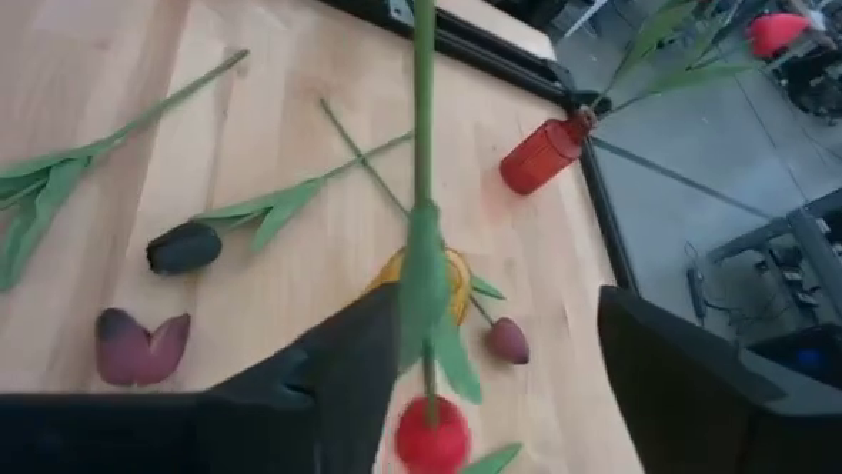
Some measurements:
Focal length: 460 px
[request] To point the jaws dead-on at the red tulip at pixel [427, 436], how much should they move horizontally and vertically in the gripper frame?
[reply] left: 0.025 m, then down: 0.103 m
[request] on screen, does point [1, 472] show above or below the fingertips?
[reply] below
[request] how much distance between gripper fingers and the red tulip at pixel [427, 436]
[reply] 0.121 m
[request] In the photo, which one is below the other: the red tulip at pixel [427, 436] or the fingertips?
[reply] the red tulip at pixel [427, 436]
